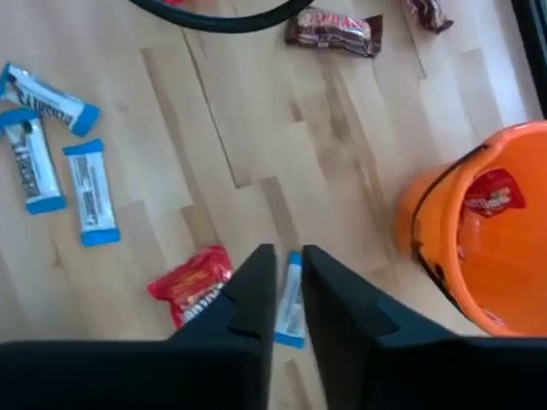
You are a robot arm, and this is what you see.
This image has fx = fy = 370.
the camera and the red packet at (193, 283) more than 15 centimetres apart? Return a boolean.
true
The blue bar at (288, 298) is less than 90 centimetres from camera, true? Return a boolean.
true
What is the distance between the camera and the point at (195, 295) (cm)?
Looks like 34.3 centimetres.
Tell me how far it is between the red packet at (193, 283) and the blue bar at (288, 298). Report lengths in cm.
I'd say 9.4 centimetres.
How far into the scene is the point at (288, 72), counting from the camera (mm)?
Maybe 371 millimetres.
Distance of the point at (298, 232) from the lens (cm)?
Around 37.8 centimetres.
